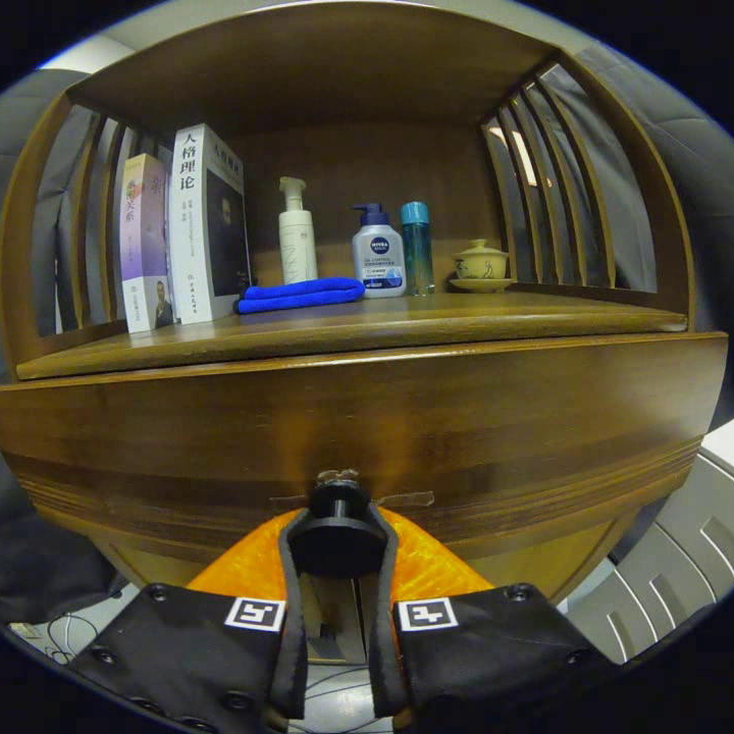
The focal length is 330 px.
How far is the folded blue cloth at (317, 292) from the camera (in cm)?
35.1
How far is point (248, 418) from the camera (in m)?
0.13
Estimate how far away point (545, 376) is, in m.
0.12
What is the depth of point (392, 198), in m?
0.44
